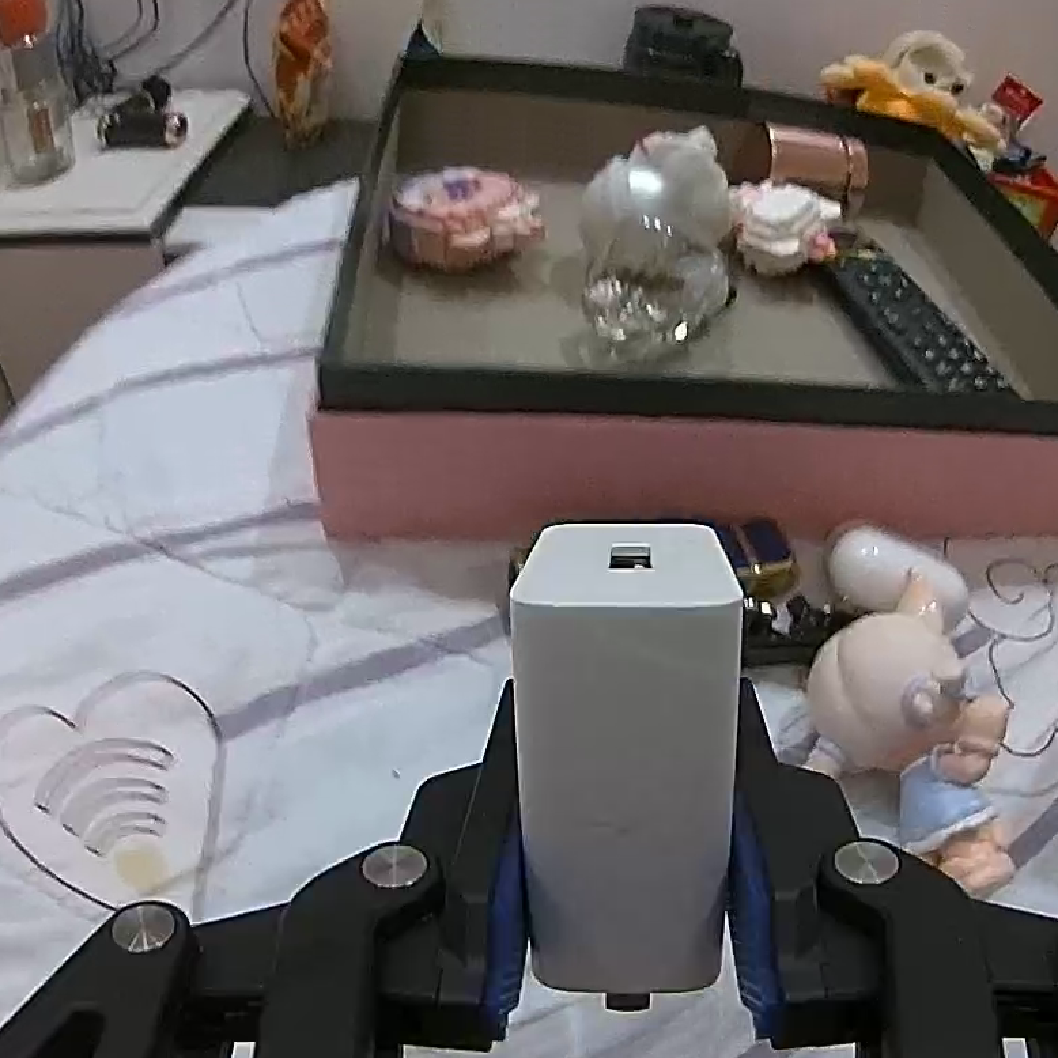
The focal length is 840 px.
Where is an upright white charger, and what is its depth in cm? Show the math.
Location: (627, 752)
Opposite edges: (518, 759), (735, 759)
Size in pixels = 735 - 518 = 217 px
Physical size: about 2.2 cm
Distance from the camera = focal length * physical size / size in pixels = 840 * 2.2 / 217 = 8.5 cm
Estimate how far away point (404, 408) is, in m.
0.198
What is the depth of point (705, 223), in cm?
32.6
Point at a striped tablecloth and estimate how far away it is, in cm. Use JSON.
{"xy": [260, 548], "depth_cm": 21.6}
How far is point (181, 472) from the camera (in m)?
0.227
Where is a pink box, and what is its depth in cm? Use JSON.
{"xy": [722, 467], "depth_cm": 22.6}
